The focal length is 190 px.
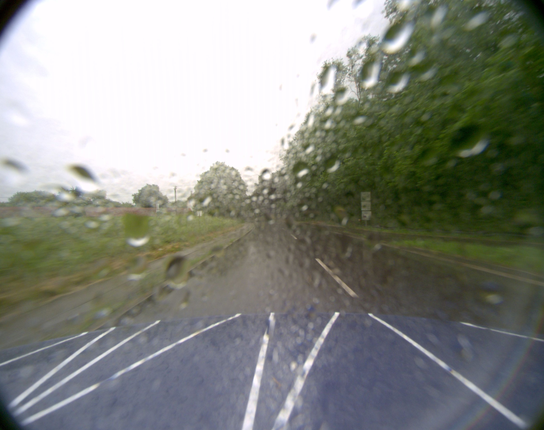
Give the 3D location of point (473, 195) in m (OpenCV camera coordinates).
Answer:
(11.49, -1.23, 10.97)

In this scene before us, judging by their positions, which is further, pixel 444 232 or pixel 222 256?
pixel 444 232

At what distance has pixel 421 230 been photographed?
11.3m

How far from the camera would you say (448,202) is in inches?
413

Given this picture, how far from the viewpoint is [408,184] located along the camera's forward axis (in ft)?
35.1

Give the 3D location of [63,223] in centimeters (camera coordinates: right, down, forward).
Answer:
(-767, 24, 699)

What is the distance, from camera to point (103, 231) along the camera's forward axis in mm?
7174

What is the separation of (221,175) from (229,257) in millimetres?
45728

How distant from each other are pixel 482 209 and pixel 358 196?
362 inches

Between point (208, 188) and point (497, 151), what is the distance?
2002 inches

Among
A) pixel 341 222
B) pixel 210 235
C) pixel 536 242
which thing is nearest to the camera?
pixel 536 242

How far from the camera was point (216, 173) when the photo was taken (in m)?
51.7

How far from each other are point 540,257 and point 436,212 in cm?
756

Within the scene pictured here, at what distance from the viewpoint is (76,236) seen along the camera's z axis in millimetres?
6752

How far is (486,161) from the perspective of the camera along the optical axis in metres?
8.31

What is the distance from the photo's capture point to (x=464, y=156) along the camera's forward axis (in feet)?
27.0

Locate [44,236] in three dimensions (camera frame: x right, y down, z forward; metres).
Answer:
(-6.79, 0.57, 5.68)

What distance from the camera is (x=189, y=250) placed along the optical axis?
30.0 ft

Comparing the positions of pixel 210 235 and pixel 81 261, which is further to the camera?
pixel 210 235

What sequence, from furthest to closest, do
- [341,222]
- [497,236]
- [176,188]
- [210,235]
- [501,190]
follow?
[176,188] → [341,222] → [210,235] → [501,190] → [497,236]

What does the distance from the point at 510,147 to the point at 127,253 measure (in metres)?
14.9

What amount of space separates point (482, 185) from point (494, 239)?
2741 mm
